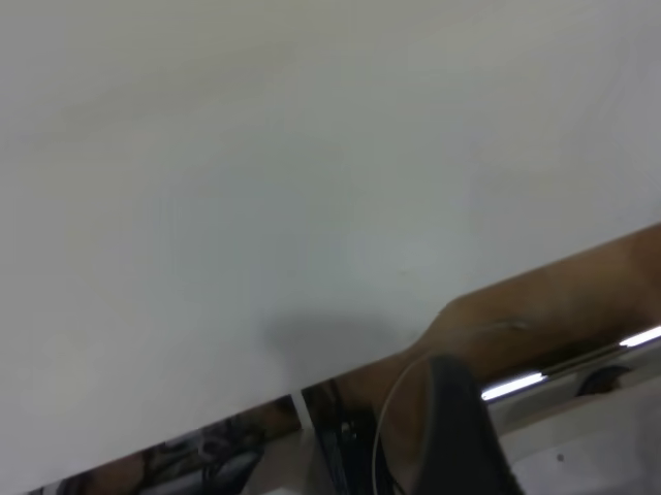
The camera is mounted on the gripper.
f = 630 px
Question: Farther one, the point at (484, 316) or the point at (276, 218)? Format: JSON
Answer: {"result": "point at (484, 316)"}

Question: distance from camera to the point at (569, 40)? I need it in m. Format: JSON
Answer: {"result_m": 0.491}

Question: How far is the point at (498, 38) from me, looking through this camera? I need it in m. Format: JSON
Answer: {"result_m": 0.492}

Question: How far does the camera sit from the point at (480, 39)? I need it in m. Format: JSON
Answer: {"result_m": 0.492}

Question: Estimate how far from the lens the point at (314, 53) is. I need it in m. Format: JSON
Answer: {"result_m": 0.493}

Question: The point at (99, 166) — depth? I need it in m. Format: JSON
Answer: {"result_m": 0.491}

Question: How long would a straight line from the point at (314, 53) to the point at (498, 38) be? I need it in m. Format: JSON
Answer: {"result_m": 0.142}

